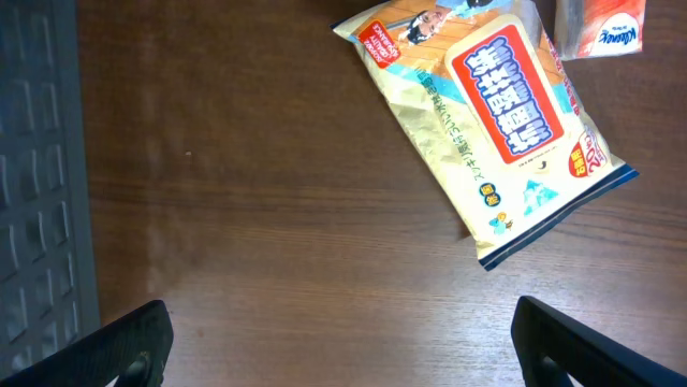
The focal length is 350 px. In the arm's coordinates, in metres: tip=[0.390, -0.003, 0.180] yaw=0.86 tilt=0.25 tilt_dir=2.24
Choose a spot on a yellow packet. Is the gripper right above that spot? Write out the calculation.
Yellow packet: at (458, 55)
Going straight down, the gripper lands at: (332, 187)
Offset right in the image ~ 0.083 m
Offset up in the image ~ 0.097 m
Image right, in the arm's axes = (cos(yaw), sin(yaw)) = (cos(0.86), sin(0.86)) = (0.652, 0.758)
Image up, in the arm's axes = (-sin(yaw), cos(yaw)) = (-0.758, 0.652)
Move = offset right * image right + offset up * image up = 0.083 * (0.652, 0.758) + 0.097 * (-0.758, 0.652) = (-0.019, 0.126) m
New position = tip + move = (0.390, -0.003) + (-0.019, 0.126) = (0.371, 0.123) m
Length of the move = sqrt((-0.019)**2 + 0.126**2) = 0.127 m
Lined up (within 0.02 m)? 0.127 >= 0.02, so no
